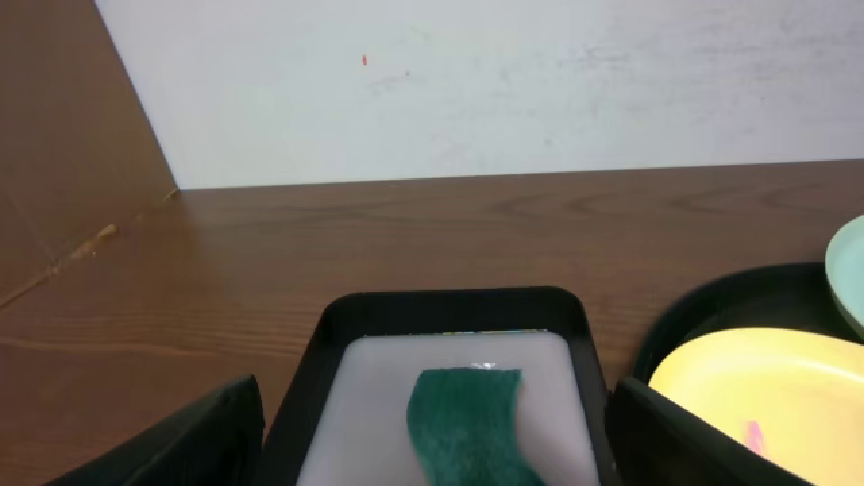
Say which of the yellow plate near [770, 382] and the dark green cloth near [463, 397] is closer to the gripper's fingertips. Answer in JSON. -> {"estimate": "dark green cloth"}
